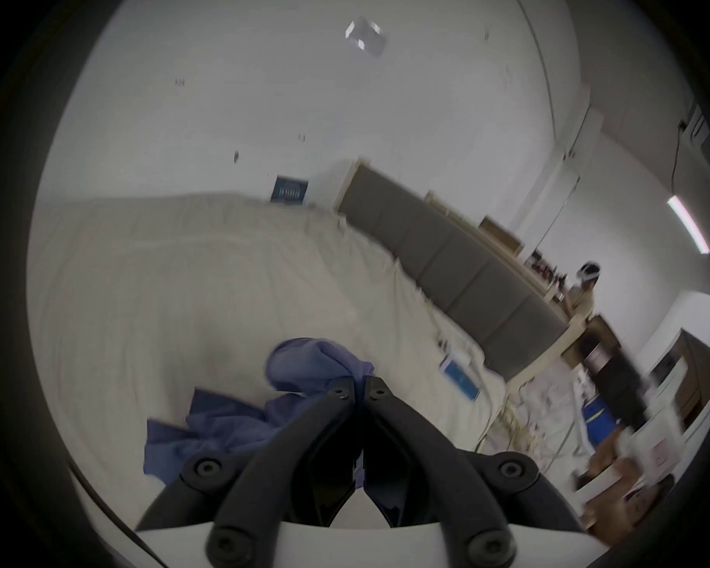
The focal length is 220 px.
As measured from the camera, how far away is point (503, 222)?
1995mm

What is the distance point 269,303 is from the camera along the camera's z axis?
1.484 feet

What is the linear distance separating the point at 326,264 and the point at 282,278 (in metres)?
0.155

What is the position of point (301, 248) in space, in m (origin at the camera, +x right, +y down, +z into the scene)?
(-0.163, -0.107, 0.646)

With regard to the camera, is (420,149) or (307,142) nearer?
(307,142)

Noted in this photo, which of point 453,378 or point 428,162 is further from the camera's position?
point 428,162

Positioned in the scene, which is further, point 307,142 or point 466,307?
point 307,142

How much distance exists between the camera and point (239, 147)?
74.2cm

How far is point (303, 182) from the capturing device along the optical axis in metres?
0.965

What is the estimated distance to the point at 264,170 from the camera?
2.866 ft

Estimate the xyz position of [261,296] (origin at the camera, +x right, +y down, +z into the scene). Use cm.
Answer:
(-20.7, 2.7, 45.5)

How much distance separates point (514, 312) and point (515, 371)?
0.183 metres

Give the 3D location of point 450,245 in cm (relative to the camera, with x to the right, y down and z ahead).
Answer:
(31.5, -12.5, 66.9)

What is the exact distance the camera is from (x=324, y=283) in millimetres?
572

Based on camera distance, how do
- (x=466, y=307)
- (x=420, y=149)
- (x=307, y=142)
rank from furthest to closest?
1. (x=420, y=149)
2. (x=307, y=142)
3. (x=466, y=307)

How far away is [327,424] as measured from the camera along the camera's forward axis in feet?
0.225

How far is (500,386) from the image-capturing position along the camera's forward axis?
0.505 meters

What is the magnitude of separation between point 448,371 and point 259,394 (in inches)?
17.79

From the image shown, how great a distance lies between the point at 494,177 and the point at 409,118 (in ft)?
3.640

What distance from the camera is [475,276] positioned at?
2.010 ft

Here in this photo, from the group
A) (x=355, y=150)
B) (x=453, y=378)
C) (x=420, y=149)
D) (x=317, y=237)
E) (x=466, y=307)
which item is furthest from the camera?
(x=420, y=149)

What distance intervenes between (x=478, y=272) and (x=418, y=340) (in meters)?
0.286

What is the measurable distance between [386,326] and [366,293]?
112mm
